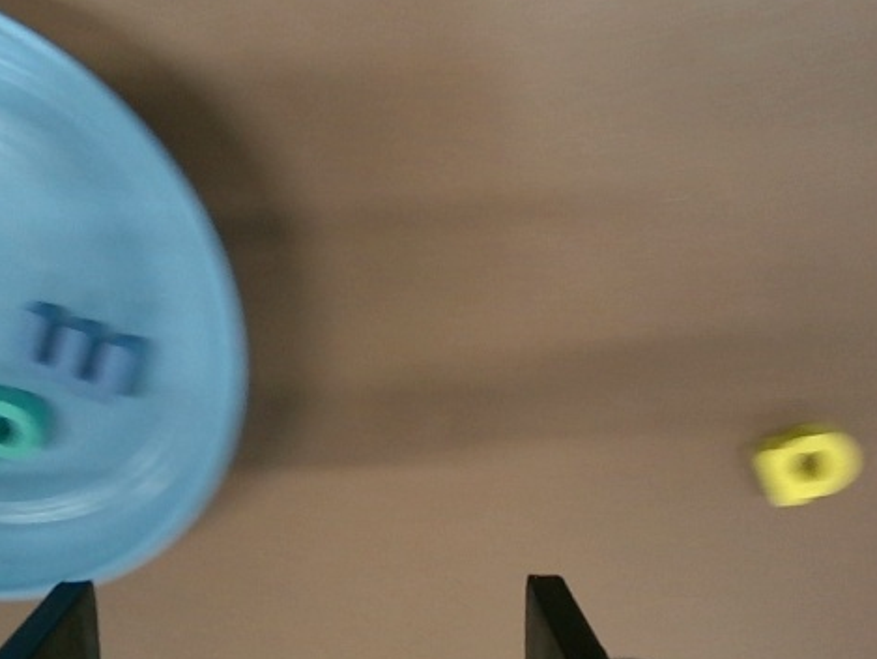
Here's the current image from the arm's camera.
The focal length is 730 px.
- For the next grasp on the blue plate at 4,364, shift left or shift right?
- The blue plate at 4,364? left.
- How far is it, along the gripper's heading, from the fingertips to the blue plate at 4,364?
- Around 76 millimetres forward.
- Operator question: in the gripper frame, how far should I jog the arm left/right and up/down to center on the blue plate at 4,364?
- Move the gripper 107 millimetres left and 40 millimetres up.
